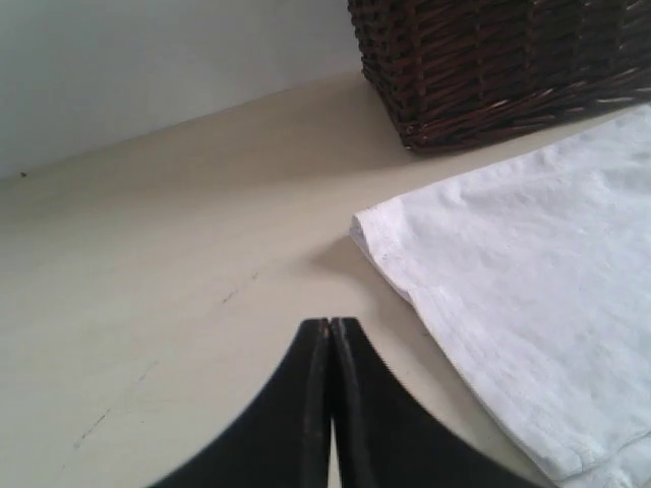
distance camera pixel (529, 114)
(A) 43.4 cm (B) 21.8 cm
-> A
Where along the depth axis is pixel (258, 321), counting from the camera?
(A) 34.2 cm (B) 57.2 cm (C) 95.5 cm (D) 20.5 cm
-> A
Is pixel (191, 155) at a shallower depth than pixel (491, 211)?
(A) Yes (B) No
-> B
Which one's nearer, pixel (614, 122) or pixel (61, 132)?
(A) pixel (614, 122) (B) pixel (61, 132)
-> A
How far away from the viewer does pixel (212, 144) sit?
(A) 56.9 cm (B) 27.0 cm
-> A
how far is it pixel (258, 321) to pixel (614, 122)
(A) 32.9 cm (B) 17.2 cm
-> A
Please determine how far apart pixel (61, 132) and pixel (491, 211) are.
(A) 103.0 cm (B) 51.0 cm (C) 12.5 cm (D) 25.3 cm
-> B
